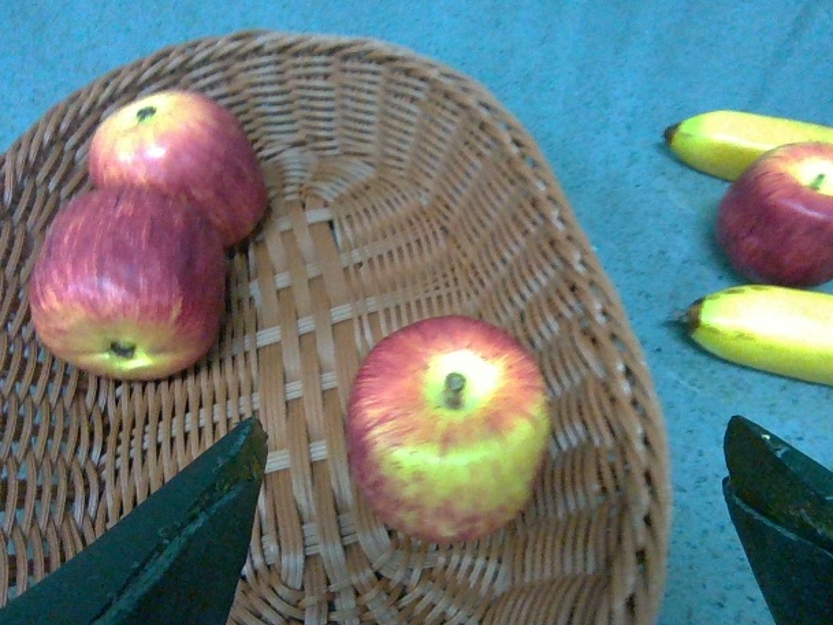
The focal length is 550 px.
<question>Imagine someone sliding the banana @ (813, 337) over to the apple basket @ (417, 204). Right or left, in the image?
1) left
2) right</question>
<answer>1) left</answer>
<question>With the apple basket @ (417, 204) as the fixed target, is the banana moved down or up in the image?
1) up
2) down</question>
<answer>1) up</answer>
